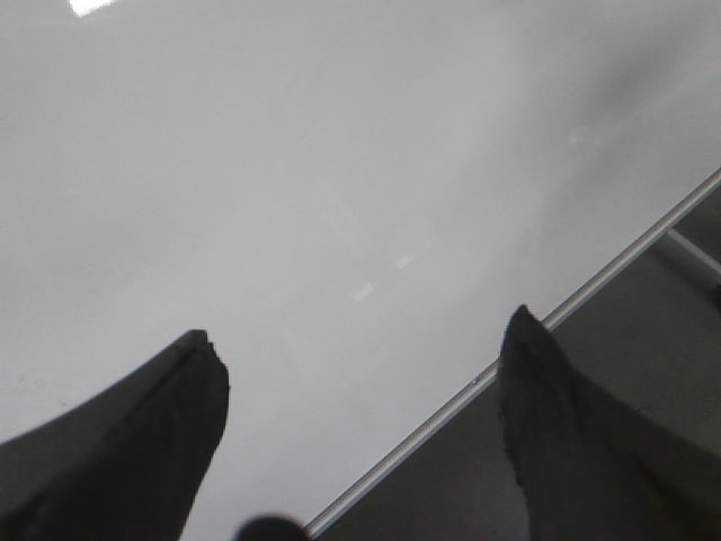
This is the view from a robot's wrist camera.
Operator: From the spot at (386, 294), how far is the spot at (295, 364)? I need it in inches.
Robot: 3.3 in
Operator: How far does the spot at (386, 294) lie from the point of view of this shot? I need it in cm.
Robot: 41.9 cm
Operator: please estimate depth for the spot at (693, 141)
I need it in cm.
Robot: 51.8 cm
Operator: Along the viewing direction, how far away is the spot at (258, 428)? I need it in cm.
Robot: 40.6 cm
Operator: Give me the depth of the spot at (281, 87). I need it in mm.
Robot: 337 mm
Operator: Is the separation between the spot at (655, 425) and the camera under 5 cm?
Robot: no
